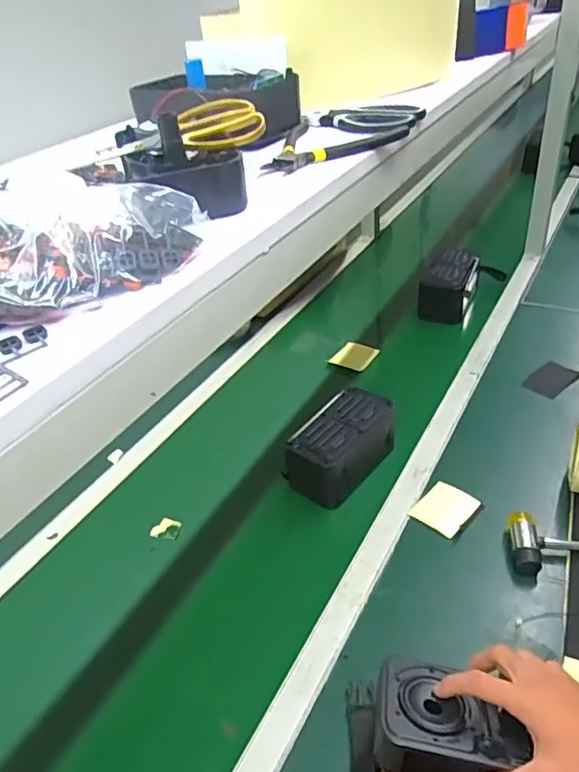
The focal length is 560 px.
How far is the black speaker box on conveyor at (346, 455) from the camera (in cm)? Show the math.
Opposite edges: (295, 491), (388, 399)
True size ≈ 20.0 cm
Apparent size = √((388 - 295)² + (491 - 399)²) = 131 px
Depth = focal length · true size / apparent size = 560 · 20.0 / 131 = 85.5 cm
